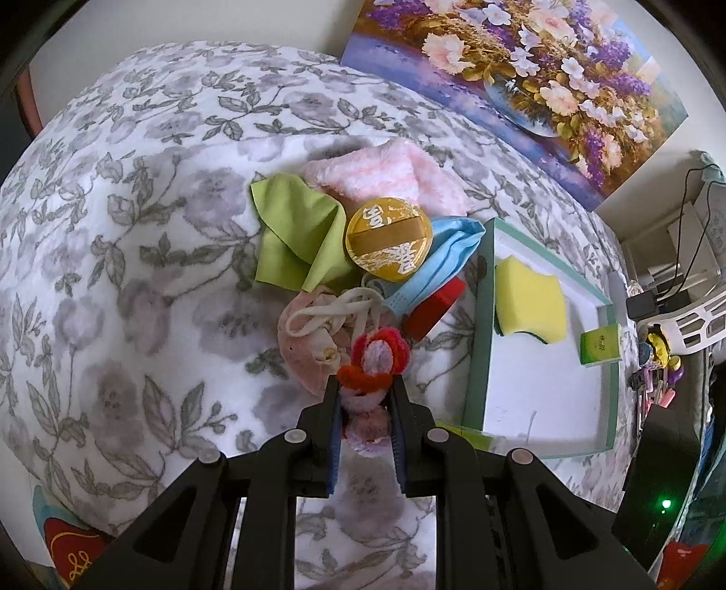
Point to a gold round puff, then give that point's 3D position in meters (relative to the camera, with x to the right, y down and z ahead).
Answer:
(388, 243), at (0.015, -0.040, 0.158)

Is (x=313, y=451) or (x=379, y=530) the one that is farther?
(x=379, y=530)

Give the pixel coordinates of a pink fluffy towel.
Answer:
[385, 177]

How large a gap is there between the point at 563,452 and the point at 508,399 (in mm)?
133

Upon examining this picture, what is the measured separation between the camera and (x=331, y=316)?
6.20 inches

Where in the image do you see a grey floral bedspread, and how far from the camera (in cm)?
[136, 227], 17.3 cm

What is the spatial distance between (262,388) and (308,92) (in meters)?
0.36

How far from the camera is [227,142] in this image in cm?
22.1

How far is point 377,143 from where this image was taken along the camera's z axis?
26.1cm

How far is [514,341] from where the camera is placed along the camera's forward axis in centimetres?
25.1

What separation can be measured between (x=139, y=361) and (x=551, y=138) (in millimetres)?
641

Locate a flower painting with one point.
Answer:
(544, 77)

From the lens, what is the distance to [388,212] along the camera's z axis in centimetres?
15.7

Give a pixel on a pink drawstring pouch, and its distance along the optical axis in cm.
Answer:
(308, 345), 15.6 cm

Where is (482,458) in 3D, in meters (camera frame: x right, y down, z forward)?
(0.037, 0.045, 0.071)

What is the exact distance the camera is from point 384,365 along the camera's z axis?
4.67 inches

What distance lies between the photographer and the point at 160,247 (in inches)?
6.97

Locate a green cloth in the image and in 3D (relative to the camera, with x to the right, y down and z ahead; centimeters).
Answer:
(295, 240), at (-4.9, -5.2, 19.7)

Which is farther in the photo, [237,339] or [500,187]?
[500,187]

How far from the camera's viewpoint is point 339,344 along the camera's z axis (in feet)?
0.53

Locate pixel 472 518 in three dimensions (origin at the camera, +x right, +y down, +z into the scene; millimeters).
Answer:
(25, 46, 46)

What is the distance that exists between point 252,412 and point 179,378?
58 mm

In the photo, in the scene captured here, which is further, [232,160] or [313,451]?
[232,160]
